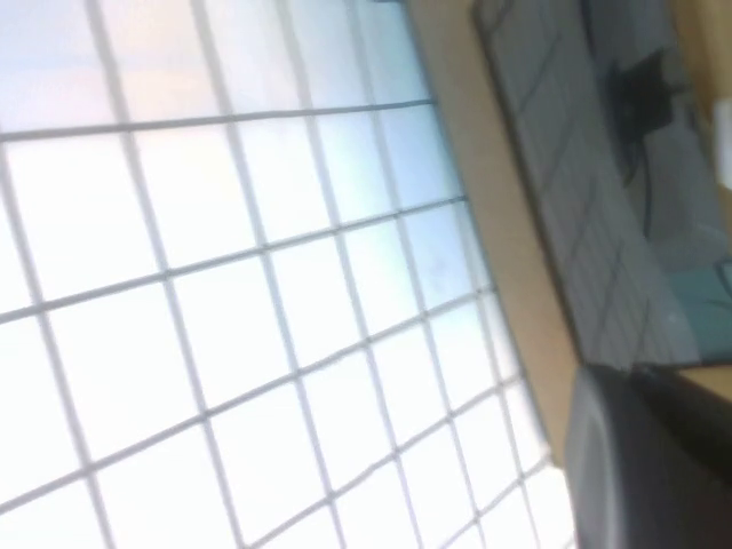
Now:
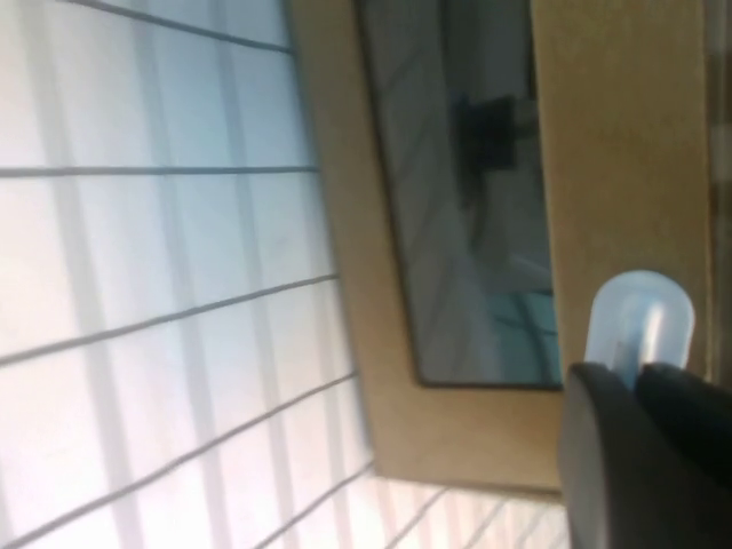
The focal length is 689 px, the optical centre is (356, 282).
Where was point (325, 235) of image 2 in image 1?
[477, 253]
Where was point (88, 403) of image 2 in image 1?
[303, 427]
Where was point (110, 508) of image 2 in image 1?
[332, 510]
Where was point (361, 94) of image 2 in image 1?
[489, 124]
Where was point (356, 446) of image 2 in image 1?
[539, 442]
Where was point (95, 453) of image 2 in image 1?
[314, 467]
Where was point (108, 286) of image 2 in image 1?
[303, 332]
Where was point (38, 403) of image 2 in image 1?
[267, 431]
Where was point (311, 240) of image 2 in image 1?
[465, 261]
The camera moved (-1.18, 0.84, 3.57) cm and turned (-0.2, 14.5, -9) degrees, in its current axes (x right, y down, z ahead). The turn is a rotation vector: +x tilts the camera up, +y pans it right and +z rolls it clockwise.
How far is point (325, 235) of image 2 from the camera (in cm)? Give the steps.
Same point in image 1: (477, 253)
Lens distortion: small
Corrected for the turn = (477, 253) rotated by (0.2, -14.5, 9) degrees = (305, 256)
Shift in y = 256 - 235 = 21 px
Pixels from centre = 256 - 282 = -26 px
Depth = (focal length * move down - pixels from centre * move ahead) / shift = (689 * 0.84 - (-26) * 3.57) / 21 = (578.76 - (-92.82)) / 21 = 671.58 / 21 = 32.0 cm
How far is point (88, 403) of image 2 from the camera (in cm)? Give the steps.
Same point in image 1: (303, 427)
Lens distortion: small
Corrected for the turn = (303, 427) rotated by (0.2, -14.5, 9) degrees = (97, 408)
Shift in x = 97 - 88 = 9 px, too small to triangulate
Estimated depth: about 20.3 cm
